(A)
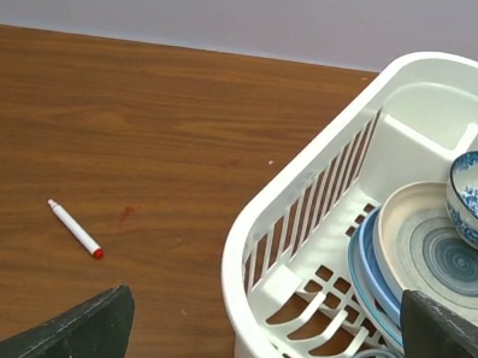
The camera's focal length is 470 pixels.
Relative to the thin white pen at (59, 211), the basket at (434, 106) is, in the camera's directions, 380 mm to the right, 114 mm up and 48 mm forward.
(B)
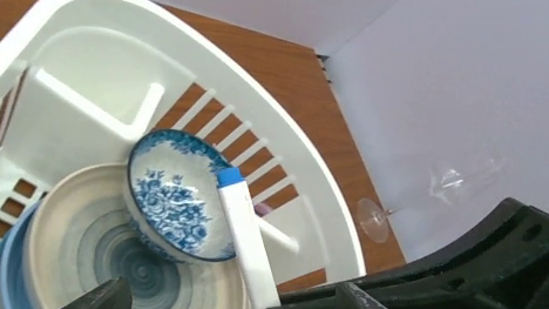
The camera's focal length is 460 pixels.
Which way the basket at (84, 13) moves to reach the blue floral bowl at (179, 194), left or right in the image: right.
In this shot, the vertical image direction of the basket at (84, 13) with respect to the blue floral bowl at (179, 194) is up.
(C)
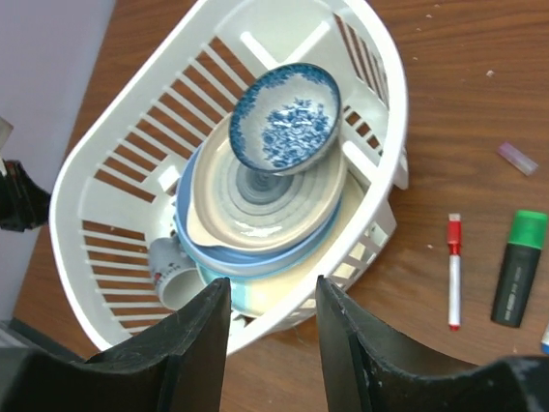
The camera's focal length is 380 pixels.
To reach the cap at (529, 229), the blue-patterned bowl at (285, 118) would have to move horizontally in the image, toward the right.
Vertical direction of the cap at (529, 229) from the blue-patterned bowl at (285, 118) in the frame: down
